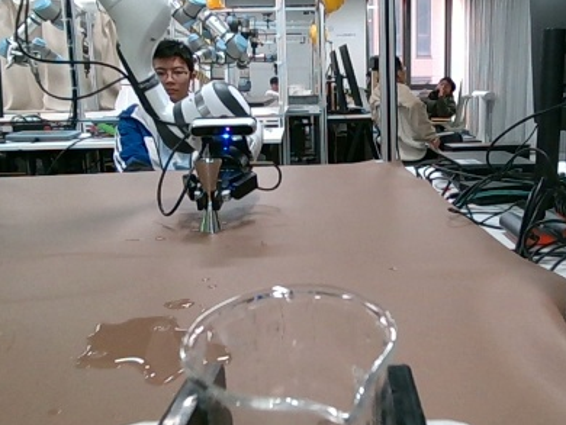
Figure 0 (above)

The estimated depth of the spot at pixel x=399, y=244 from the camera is 81cm.
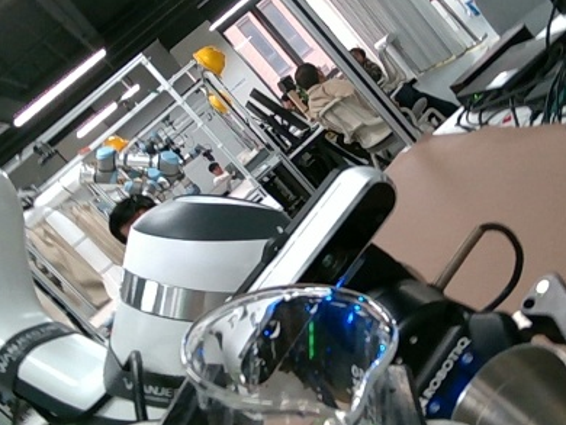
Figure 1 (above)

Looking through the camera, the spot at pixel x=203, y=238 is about 33cm away.
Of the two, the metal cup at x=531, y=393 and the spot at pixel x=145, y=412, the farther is the spot at pixel x=145, y=412.
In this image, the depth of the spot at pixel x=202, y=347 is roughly 16cm.
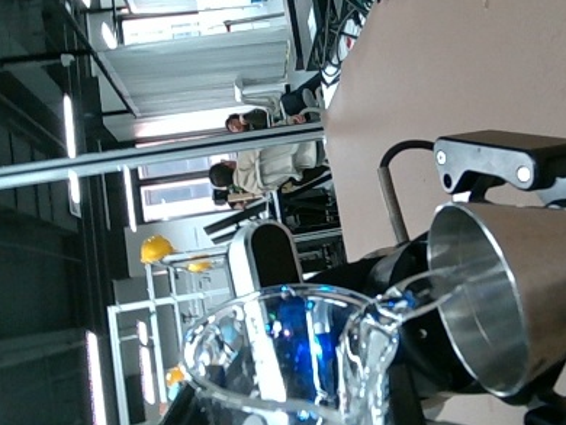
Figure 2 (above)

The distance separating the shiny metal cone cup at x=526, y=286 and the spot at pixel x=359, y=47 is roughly 85cm.
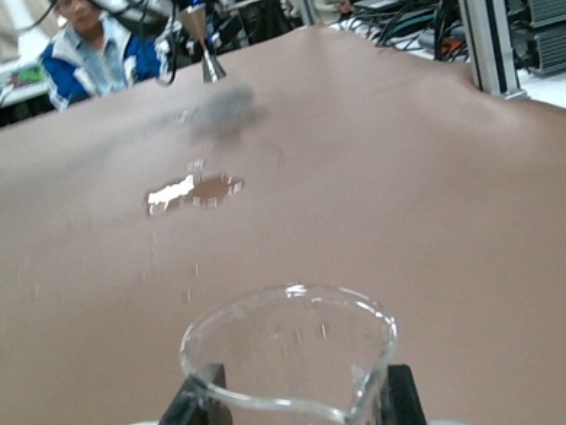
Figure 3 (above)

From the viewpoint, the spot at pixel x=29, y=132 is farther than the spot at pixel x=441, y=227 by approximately 108cm.
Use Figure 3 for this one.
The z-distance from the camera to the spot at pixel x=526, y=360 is 30cm.
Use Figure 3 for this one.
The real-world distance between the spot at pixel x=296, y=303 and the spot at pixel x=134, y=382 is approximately 28cm.
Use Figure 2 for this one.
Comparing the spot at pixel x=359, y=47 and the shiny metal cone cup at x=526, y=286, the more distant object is the spot at pixel x=359, y=47.
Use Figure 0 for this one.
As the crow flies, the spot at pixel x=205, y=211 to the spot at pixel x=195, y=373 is 80cm.
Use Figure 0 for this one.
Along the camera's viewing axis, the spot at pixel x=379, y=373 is 14cm out.
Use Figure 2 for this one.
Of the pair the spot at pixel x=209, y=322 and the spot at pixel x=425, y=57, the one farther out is the spot at pixel x=425, y=57.
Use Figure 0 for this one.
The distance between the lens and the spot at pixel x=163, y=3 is 105cm.
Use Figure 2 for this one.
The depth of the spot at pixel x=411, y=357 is 23cm.
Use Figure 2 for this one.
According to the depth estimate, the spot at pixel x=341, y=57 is 110cm from the camera.
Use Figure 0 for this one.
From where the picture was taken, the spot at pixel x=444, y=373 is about 45cm away.
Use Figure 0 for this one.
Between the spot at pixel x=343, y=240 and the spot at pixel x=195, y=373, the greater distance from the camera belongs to the spot at pixel x=343, y=240.
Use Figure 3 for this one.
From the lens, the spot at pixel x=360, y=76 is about 99cm away.
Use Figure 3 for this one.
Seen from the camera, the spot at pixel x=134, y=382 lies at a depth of 41cm.
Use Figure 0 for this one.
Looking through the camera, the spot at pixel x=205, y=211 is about 93cm away.
